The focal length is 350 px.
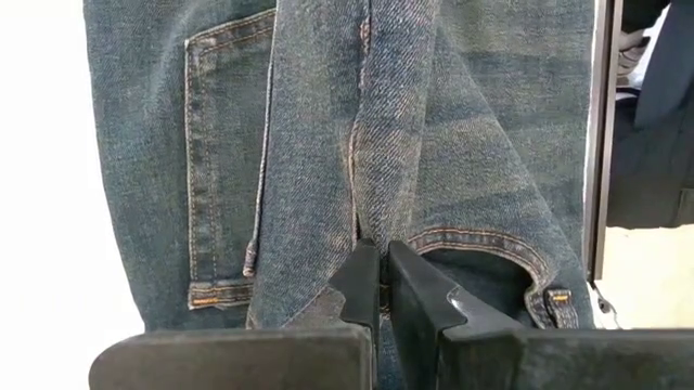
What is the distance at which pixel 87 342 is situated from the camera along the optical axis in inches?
8.04

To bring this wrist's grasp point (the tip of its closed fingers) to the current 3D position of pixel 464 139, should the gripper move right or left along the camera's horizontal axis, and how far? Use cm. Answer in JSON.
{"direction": "right", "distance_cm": 3.8}

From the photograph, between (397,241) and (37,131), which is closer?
(397,241)

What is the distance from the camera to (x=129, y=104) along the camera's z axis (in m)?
0.158

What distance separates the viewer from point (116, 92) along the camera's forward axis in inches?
6.19

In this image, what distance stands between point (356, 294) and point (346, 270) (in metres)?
0.013

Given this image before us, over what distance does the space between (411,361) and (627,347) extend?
4.9cm

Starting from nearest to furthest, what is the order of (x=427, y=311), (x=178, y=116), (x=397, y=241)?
(x=427, y=311), (x=397, y=241), (x=178, y=116)

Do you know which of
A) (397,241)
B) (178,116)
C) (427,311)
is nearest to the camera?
(427,311)

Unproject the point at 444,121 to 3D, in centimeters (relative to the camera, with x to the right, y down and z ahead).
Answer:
(3.9, -3.2, 14.7)

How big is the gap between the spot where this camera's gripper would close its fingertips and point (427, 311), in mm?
45

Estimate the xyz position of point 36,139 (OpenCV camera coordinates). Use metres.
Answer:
(-0.171, -0.032, 0.189)

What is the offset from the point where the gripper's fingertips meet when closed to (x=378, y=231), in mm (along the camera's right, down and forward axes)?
(-1, -9, 0)

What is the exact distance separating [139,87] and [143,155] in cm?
3.2

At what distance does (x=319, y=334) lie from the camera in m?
0.036

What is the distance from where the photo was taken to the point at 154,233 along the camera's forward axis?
0.515 ft

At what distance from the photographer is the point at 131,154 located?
0.155 meters

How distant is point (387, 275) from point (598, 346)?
6.2cm

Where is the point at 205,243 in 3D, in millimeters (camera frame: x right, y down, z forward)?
(-65, 20, 158)

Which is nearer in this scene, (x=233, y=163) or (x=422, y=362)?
(x=422, y=362)

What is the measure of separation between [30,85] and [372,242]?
8.17 inches

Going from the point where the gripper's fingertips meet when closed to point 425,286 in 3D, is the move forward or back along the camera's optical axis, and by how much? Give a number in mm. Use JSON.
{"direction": "back", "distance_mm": 35}

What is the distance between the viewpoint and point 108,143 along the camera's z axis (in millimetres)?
154

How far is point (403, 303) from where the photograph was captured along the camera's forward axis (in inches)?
3.18

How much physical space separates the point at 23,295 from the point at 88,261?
3.7cm

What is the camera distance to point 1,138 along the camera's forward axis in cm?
18.6

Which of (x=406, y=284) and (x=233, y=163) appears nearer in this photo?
(x=406, y=284)
